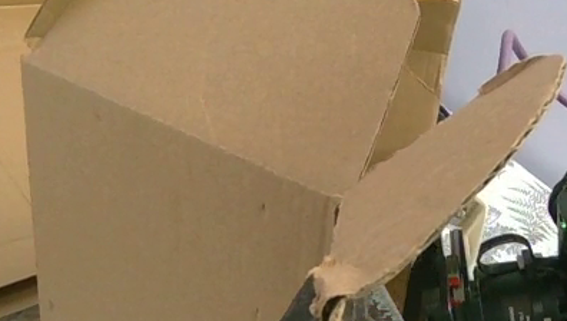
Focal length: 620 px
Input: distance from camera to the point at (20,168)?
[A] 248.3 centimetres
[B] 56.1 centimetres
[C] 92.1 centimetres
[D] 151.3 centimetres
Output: [B]
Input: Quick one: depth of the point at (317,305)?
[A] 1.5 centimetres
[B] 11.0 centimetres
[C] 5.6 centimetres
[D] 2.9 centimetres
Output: [B]
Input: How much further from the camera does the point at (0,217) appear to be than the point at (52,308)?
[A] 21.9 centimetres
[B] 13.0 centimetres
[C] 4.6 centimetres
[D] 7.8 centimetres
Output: [A]
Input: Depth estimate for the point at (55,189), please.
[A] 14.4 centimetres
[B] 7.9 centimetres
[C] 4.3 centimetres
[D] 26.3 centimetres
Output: [D]
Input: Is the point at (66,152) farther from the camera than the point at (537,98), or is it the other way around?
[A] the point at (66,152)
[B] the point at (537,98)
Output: [A]
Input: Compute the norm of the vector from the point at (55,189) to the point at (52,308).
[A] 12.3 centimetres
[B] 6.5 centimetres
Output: [B]
